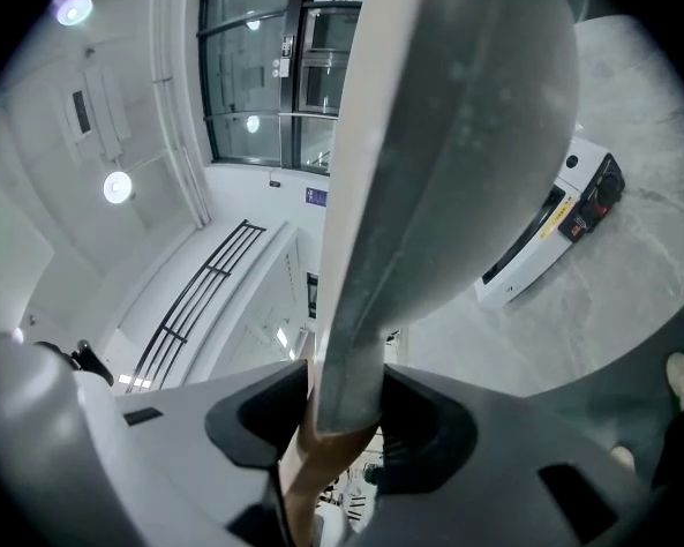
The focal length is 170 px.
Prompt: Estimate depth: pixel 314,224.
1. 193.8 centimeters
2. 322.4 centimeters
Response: 2

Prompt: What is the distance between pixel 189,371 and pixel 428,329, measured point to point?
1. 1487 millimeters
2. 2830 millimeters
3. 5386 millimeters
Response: 2

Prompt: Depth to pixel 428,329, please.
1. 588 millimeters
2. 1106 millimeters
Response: 1

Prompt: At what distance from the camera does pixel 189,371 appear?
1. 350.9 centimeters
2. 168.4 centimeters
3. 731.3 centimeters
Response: 2

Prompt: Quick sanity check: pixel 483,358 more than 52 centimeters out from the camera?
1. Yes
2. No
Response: 2

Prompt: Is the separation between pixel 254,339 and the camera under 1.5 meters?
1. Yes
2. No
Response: 2

